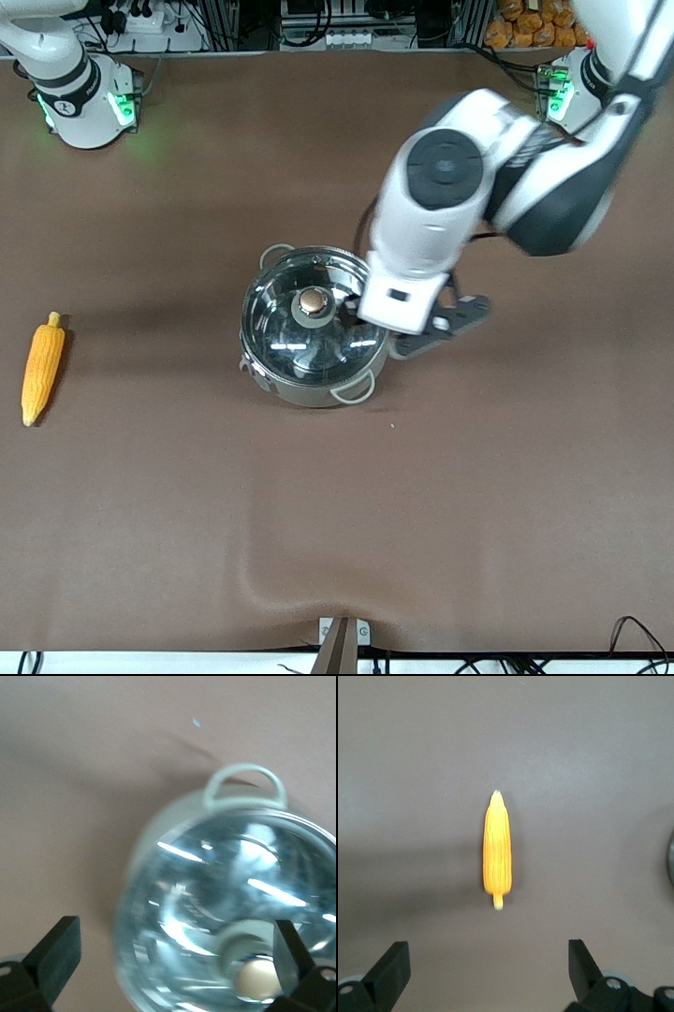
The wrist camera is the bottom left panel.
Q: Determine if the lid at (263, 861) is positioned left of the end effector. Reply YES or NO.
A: NO
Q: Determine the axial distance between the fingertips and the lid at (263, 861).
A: 22.4 cm ahead.
